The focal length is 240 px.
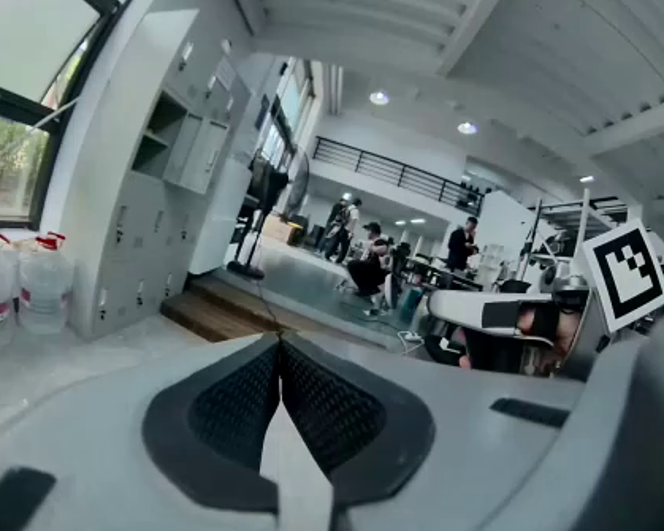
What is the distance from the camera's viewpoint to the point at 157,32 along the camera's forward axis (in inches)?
24.61

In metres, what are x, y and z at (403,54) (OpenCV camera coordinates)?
(0.802, -1.909, 1.762)

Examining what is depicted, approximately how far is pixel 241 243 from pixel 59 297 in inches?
87.42

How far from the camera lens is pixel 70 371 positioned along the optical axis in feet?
2.21

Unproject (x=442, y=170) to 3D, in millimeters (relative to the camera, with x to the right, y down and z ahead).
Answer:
(2567, -2006, 5094)

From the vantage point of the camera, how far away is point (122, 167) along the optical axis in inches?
28.70

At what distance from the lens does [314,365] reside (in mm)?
92

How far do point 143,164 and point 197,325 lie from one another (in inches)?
44.35

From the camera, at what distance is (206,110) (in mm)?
1085

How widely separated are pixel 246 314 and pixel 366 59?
2.53 metres

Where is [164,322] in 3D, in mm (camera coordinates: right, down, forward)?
(-1122, 449, 1408)

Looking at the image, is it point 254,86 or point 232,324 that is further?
point 254,86

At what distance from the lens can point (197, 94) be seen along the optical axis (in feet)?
3.10

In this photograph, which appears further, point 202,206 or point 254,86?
point 254,86

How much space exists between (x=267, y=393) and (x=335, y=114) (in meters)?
5.82

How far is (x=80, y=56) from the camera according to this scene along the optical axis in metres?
0.53

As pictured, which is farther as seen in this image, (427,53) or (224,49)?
(427,53)

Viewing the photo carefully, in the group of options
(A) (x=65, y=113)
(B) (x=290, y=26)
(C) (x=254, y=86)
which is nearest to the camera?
(A) (x=65, y=113)

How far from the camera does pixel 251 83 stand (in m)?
2.10

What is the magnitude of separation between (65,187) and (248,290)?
5.339 feet

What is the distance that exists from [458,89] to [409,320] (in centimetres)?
252.0

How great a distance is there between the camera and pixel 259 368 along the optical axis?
94mm

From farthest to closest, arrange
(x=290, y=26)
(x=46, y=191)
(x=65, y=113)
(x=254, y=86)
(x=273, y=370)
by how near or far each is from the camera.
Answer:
(x=254, y=86)
(x=290, y=26)
(x=46, y=191)
(x=65, y=113)
(x=273, y=370)
